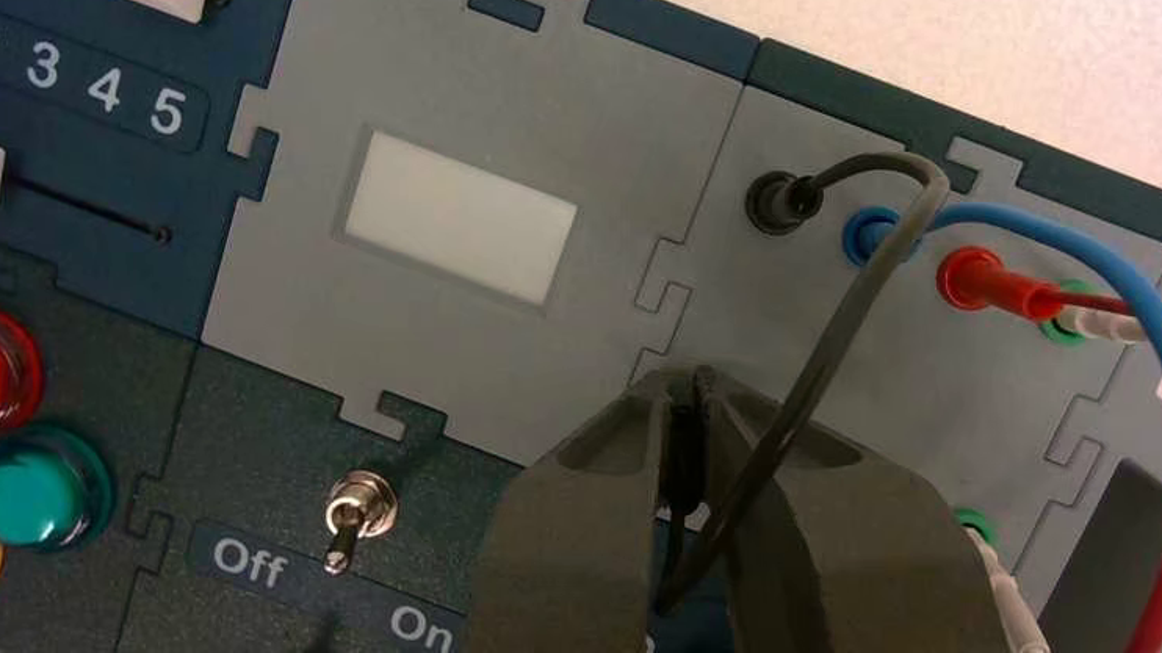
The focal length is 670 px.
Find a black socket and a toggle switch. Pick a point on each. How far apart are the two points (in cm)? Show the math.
Black socket: pixel (779, 201), depth ≈ 14.0 cm
Toggle switch: pixel (359, 514), depth ≈ 14.8 cm
Offset across the image ≈ 11.5 cm
Depth offset = 14.8 - 14.0 = 0.8 cm
Total distance = √(offset across the image² + depth offset²) = √(11.5² + 0.8²) = 11.5 cm
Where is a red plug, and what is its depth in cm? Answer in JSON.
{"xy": [977, 279], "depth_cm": 13.7}
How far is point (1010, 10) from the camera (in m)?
0.219
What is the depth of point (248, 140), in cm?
14.5
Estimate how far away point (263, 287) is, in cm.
15.0
